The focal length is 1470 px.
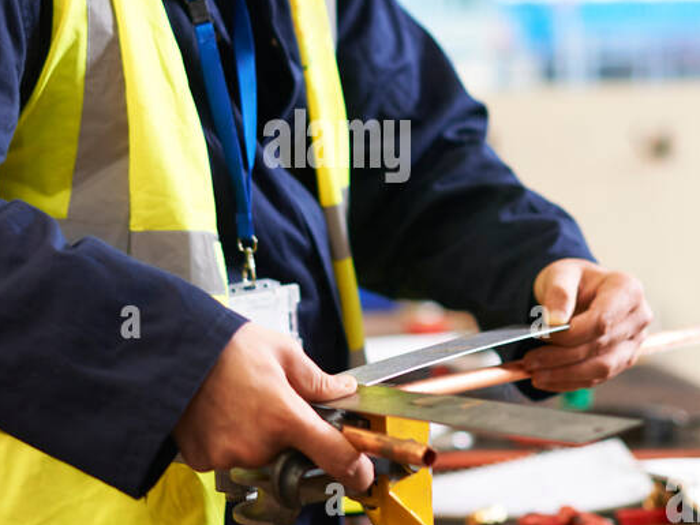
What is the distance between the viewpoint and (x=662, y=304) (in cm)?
517

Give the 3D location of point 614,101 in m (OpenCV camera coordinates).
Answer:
(0.93, -0.57, 5.19)

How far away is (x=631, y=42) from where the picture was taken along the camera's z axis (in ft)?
18.0

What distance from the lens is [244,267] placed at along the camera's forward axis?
140 centimetres

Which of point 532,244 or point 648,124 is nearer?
point 532,244

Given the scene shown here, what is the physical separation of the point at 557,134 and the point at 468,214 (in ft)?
11.9

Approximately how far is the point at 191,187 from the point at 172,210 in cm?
3

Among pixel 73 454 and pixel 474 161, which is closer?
pixel 73 454

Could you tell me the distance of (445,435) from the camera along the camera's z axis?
2396mm

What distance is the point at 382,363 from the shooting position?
1245 millimetres

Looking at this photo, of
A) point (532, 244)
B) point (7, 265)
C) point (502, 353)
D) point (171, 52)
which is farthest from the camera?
point (502, 353)

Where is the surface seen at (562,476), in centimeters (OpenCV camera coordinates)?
(29, 29, 200)

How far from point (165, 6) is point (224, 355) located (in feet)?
1.47

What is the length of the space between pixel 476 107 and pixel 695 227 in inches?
140

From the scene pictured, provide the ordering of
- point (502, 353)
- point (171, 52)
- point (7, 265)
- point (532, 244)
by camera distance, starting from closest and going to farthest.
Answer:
point (7, 265), point (171, 52), point (532, 244), point (502, 353)

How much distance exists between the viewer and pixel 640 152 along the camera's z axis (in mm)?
5182

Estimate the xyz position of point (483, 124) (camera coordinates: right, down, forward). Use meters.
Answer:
(0.16, -0.16, 1.73)

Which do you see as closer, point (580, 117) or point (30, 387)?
point (30, 387)

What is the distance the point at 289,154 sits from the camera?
151 cm

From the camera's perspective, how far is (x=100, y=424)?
3.53 ft

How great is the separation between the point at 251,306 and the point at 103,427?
32cm

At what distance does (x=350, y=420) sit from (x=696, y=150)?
4.21 metres

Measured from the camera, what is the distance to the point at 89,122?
1285 mm
